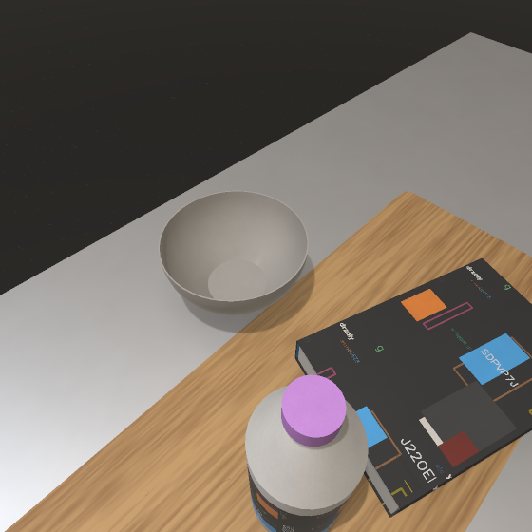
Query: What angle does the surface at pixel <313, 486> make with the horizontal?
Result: 58 deg
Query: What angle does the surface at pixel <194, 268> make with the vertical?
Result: 45 deg
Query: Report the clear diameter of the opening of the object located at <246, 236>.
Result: 5.4 inches
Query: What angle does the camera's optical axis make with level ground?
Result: 50 deg
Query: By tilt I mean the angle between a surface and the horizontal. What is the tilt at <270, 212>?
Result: 76 deg
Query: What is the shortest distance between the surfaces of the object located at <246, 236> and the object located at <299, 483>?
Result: 4.0 inches
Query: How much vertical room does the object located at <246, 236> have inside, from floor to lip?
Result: 2.5 inches
